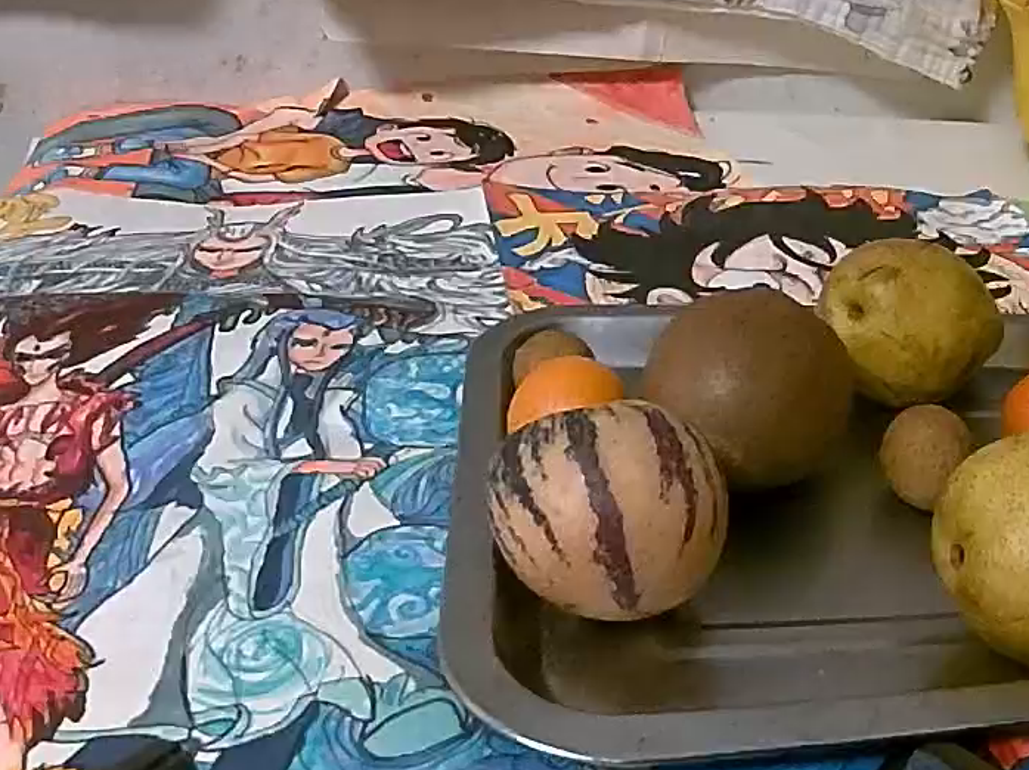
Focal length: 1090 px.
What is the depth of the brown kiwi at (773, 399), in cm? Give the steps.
True size ≈ 5.6 cm
Endpoints: (685, 309), (830, 457)
Size in the image = √((830 − 685)² + (457 − 309)²) = 207 px
Depth = focal length × true size / size in the image = 1090 × 5.6 / 207 = 29.5 cm
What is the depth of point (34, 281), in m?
0.383
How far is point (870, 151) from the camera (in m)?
0.583
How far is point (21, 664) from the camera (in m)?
0.234
